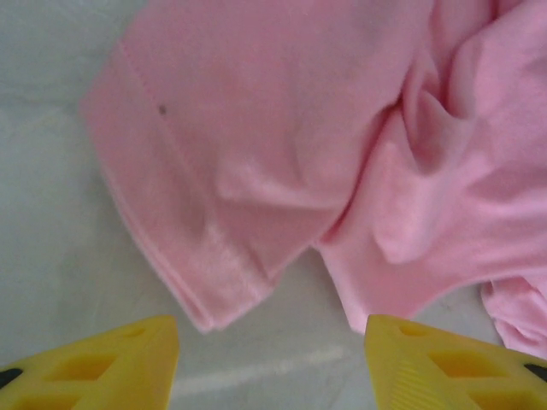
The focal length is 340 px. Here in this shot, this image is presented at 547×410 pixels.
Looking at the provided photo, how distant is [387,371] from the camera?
7.9cm

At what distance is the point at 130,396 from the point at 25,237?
0.229 feet

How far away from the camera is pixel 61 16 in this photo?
0.106m

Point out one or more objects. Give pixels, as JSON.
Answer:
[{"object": "pink shirt", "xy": [282, 145]}]

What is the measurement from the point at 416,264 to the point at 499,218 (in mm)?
48

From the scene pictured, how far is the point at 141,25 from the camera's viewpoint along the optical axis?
113mm

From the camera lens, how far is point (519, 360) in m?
0.065

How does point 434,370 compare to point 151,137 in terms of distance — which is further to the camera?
point 151,137

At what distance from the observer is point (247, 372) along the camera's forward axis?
133 mm

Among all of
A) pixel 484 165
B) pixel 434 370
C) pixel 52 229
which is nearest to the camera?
pixel 434 370

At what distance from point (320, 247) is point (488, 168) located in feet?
0.296

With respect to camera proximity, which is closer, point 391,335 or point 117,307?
point 391,335

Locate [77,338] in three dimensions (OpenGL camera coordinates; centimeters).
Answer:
(-6.4, -4.5, -11.1)

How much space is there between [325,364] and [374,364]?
0.064 metres

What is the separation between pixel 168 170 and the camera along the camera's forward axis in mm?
112

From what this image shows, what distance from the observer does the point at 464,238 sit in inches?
6.03

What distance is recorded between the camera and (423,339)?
73mm

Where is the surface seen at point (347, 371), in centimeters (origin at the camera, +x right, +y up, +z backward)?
(3.6, -7.5, -15.1)
